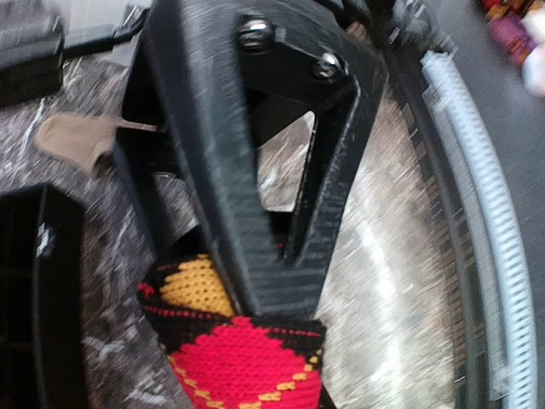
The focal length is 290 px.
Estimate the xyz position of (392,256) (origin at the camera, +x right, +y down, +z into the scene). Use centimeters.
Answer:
(13.0, 5.1, 27.6)

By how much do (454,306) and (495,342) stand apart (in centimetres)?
7.5

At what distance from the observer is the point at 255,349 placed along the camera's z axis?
0.050 metres

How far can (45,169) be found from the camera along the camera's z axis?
34.4 cm

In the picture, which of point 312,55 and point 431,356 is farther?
point 431,356

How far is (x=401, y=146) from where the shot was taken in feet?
1.036

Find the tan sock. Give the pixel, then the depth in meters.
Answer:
(75, 141), 0.347 meters

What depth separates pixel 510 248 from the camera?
260 millimetres

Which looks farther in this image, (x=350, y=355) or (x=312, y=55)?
(x=350, y=355)

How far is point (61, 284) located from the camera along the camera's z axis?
25.0 centimetres

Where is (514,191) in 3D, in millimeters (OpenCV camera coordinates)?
(322, -19, 281)

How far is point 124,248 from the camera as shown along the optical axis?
29.7 centimetres

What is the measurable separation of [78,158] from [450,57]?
1.892 ft

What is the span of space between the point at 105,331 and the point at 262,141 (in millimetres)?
278

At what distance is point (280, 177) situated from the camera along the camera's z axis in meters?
0.312

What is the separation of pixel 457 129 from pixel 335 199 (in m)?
0.355

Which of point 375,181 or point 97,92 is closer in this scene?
point 375,181

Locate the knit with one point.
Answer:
(243, 359)

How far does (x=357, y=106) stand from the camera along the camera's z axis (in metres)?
0.068
